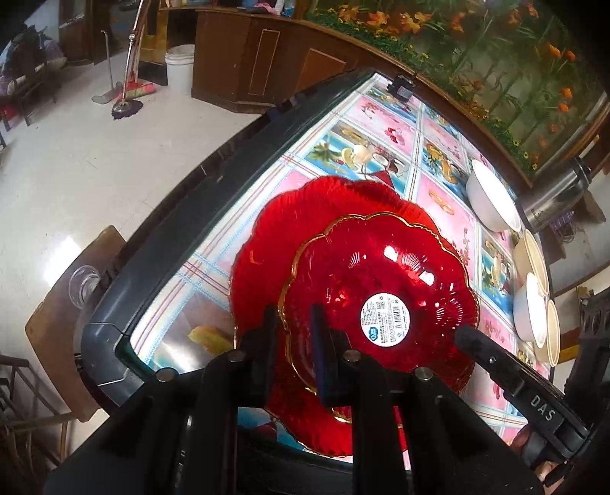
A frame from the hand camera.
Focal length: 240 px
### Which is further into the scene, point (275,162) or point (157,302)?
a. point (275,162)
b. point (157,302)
a

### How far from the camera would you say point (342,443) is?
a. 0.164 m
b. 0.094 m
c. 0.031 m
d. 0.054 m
b

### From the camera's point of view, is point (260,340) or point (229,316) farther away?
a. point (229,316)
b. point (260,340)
a

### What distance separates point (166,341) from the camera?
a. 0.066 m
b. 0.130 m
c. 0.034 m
b

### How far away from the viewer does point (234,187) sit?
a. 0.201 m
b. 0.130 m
a

